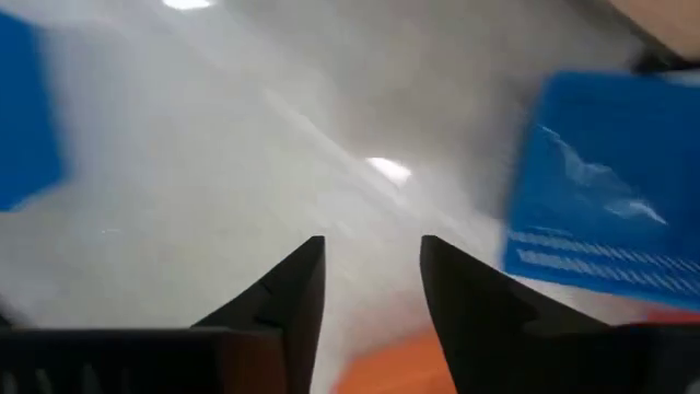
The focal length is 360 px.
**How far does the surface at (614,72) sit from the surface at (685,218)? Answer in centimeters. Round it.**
Roughly 10 centimeters.

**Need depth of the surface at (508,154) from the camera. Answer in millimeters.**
About 241 millimeters from the camera.

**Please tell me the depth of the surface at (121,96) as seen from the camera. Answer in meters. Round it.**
It's about 0.28 meters away.

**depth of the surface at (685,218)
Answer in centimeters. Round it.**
Around 22 centimeters.

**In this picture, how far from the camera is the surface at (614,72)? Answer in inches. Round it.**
Roughly 9 inches.

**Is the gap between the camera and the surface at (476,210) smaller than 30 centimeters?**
yep

